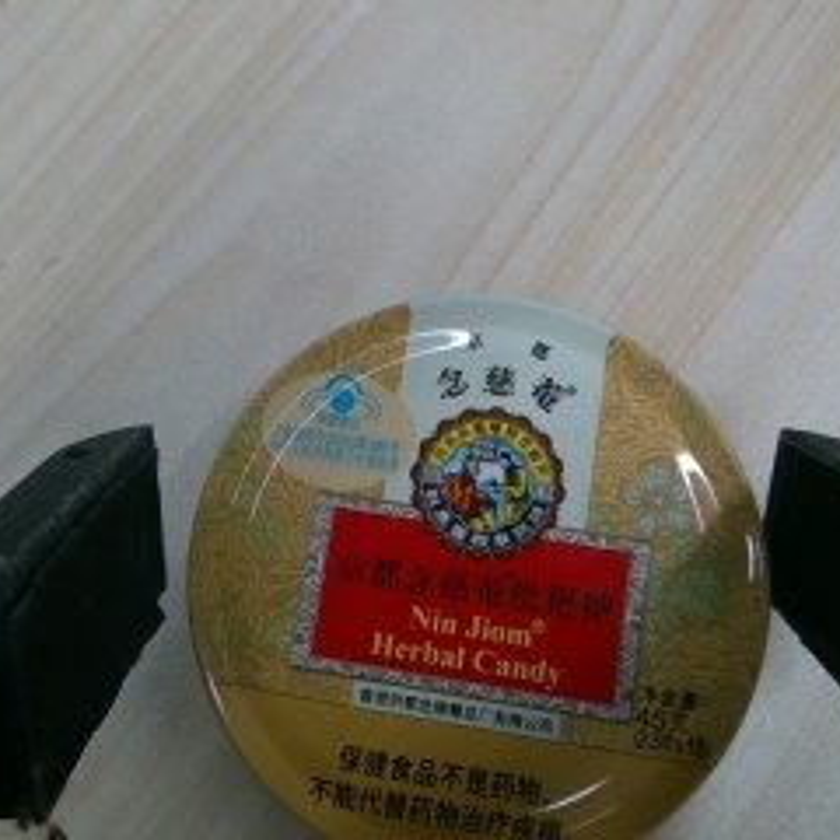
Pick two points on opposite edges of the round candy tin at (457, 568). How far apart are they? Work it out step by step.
Physical span ≈ 6.9 cm
Opposite edges: (190, 568), (764, 568)
Span in pixels = 764 − 190 = 574 px
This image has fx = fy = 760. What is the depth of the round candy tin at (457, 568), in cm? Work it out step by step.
Depth = focal length × physical span / span in pixels = 760 × 6.9 / 574 = 9.1 cm
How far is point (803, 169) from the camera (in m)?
0.12
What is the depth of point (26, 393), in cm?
12.3
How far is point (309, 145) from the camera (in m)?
0.12
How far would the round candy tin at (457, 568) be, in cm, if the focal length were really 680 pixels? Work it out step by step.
Depth = focal length × physical span / span in pixels = 680 × 6.9 / 574 = 8.2 cm
